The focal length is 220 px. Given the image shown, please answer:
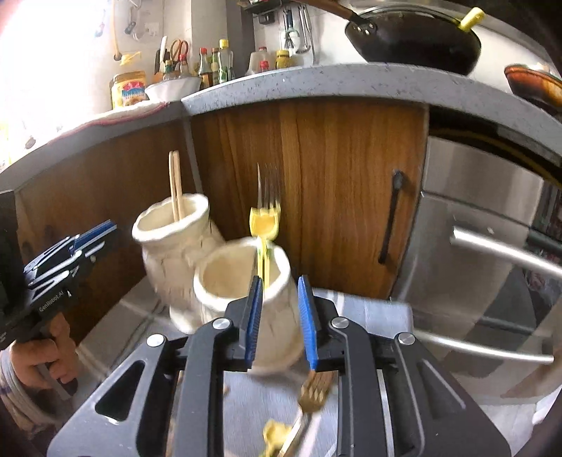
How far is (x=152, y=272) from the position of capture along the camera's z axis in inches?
6.96

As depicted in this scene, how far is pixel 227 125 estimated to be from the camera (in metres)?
0.367

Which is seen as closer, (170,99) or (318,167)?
(318,167)

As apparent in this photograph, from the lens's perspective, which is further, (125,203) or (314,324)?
(125,203)

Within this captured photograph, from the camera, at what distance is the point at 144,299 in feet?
0.945

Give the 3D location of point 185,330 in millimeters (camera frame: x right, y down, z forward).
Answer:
(-111, 119, 222)

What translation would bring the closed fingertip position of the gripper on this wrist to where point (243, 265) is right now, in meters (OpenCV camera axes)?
(-0.034, -0.004, 0.071)

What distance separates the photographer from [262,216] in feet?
0.609

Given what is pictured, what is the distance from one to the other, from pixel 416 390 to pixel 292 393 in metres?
0.178

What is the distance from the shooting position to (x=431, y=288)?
286 millimetres

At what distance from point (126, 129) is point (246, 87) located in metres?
0.233

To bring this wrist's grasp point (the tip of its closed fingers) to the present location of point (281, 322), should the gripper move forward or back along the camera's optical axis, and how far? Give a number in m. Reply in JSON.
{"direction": "forward", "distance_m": 0.028}

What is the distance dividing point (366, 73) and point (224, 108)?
0.267 meters

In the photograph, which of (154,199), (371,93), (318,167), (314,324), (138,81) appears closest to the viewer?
(314,324)

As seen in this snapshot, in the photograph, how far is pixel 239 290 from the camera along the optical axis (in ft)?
0.676

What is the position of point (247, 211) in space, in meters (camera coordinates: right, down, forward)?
(-0.064, -0.040, 0.452)

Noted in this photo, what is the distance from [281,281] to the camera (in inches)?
6.09

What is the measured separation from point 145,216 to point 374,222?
0.993 ft

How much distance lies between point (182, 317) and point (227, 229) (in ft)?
1.035

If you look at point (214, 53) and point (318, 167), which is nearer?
point (318, 167)

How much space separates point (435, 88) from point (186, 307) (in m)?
0.344

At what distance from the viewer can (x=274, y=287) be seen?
0.496 ft

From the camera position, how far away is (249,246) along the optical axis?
0.197 m

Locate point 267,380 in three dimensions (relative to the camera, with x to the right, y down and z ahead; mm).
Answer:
(-11, 156, 187)

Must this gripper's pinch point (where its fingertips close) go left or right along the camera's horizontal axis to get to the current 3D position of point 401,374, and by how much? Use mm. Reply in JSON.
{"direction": "right", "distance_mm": 38}

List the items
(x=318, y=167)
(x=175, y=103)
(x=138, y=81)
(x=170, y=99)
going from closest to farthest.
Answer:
(x=318, y=167)
(x=175, y=103)
(x=170, y=99)
(x=138, y=81)

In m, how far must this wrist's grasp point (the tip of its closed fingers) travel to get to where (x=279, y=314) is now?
0.037
